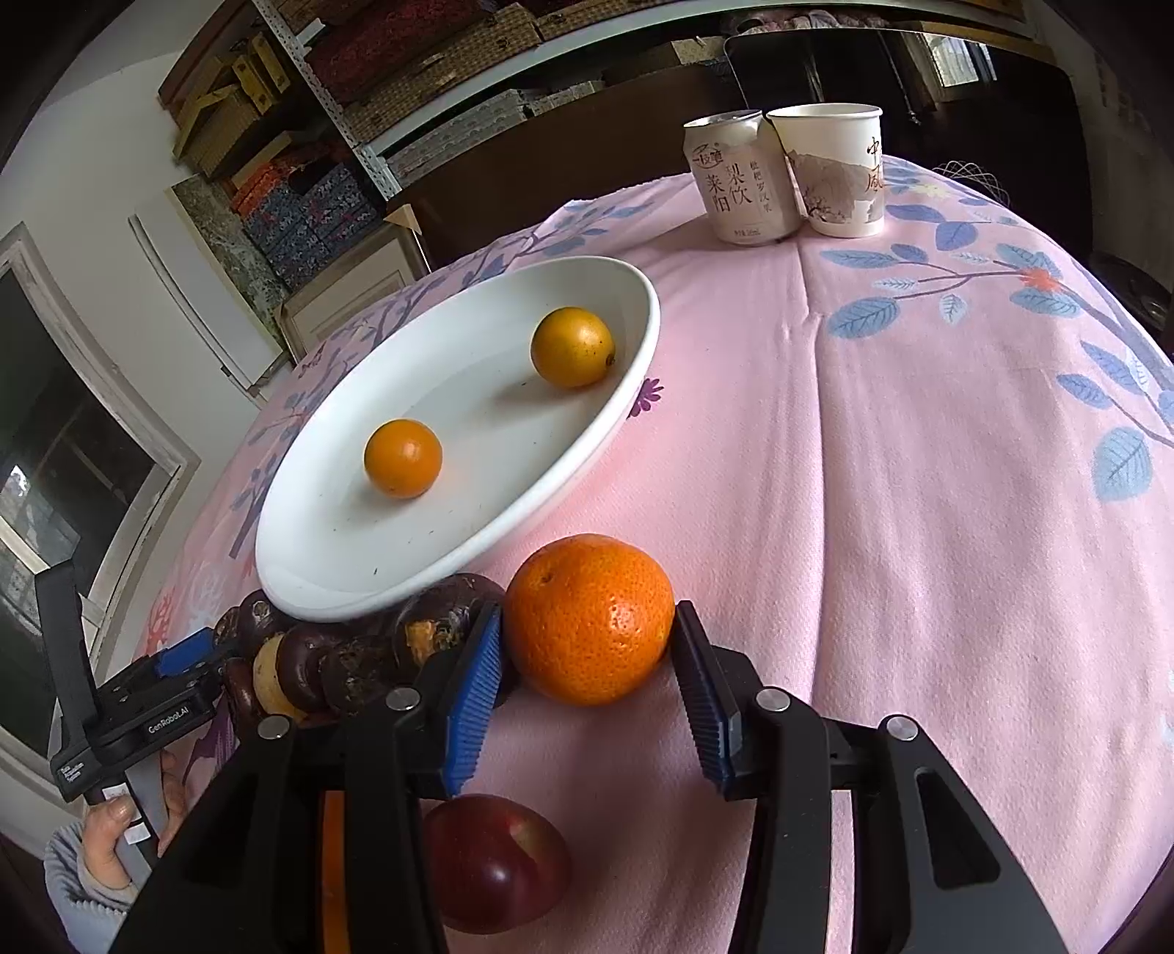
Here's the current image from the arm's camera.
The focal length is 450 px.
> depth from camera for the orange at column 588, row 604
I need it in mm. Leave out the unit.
102
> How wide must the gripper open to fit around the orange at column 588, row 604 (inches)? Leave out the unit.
1.6
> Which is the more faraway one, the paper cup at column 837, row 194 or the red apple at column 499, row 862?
paper cup
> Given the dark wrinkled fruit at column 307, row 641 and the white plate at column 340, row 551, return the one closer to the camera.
dark wrinkled fruit
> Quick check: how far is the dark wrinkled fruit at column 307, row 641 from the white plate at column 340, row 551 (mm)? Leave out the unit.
77
